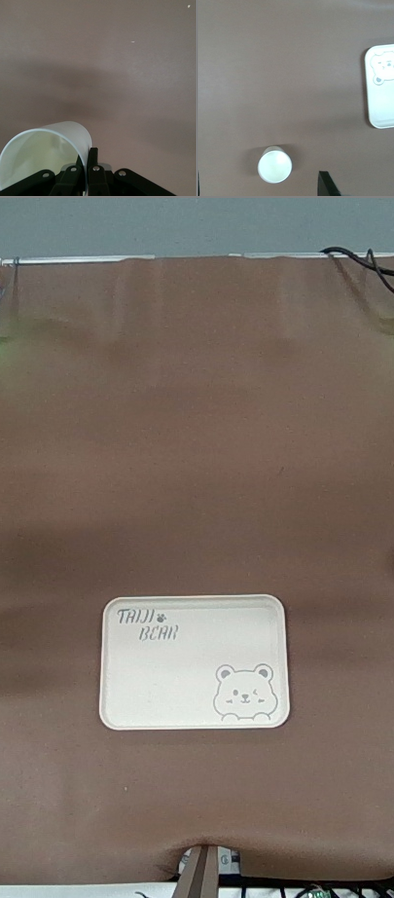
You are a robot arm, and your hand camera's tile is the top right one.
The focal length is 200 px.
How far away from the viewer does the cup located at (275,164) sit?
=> About 46.8cm from the camera.
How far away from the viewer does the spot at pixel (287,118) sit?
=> About 54.9cm from the camera.
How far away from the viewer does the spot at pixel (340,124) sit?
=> About 57.1cm from the camera.
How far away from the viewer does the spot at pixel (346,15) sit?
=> About 56.1cm from the camera.
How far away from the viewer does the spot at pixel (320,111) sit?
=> About 56.1cm from the camera.
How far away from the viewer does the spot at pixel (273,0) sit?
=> About 53.1cm from the camera.
